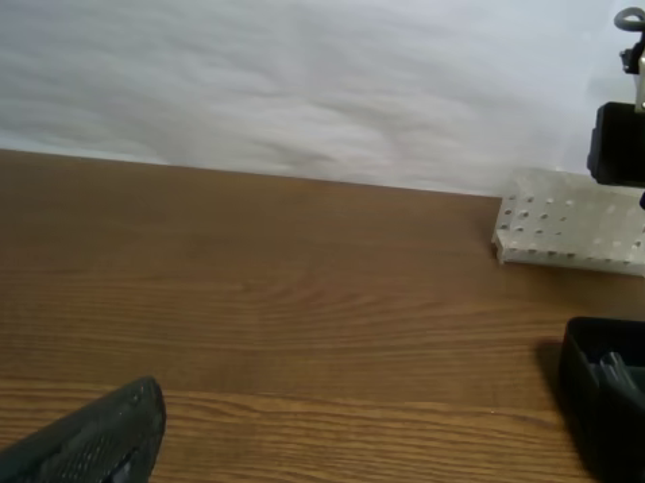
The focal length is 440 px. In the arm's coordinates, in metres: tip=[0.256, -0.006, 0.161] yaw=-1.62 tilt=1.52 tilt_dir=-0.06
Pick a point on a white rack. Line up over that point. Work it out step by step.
White rack: pixel (579, 232)
Going straight down, the gripper lands: below the picture
Offset right in the picture ≈ 0.226 m
Offset up in the picture ≈ 0.353 m
Picture right, in the arm's axes = (cos(yaw), sin(yaw)) = (cos(-1.62), sin(-1.62)) = (-0.049, -0.999)
Picture up, in the arm's axes = (-sin(yaw), cos(yaw)) = (0.999, -0.049)
Move = offset right × picture right + offset up × picture up = 0.226 × (-0.049, -0.999) + 0.353 × (0.999, -0.049) = (0.342, -0.243) m
New position = tip + move = (0.256, -0.006) + (0.342, -0.243) = (0.598, -0.249) m
Length of the move = √(0.342² + (-0.243)²) = 0.420 m
Lined up to begin with (within 0.02 m)? 0.420 ≥ 0.02, so no
